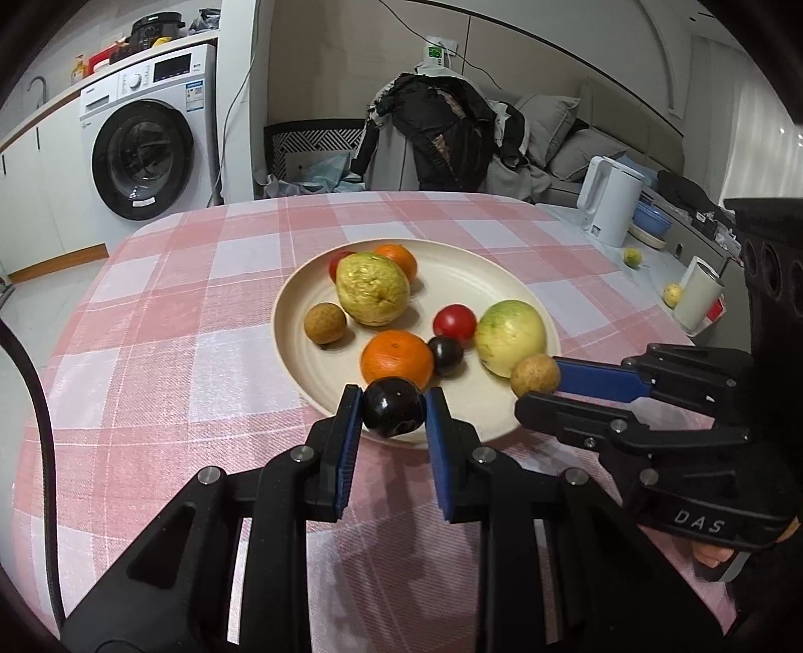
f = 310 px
Q: Turn the photo upside down with a half-turn. Is the brown longan at (325, 324) then to the left or right of the white kettle at (610, 201)?
A: right
Q: To put a marker next to the white kettle at (610, 201) on the side farthest from the clothes-draped chair at (442, 136), should it go on the left or right of the white kettle at (610, 201) in the photo?
A: right
Q: Suppose the dark plum at (445, 354) and the clothes-draped chair at (442, 136) traded spots. Would the dark plum at (445, 354) then be nearer the camera than the clothes-draped chair at (442, 136)?
A: no
Q: Does reaching the brown longan at (325, 324) with the camera take a longer move than reaching the clothes-draped chair at (442, 136)?
A: no
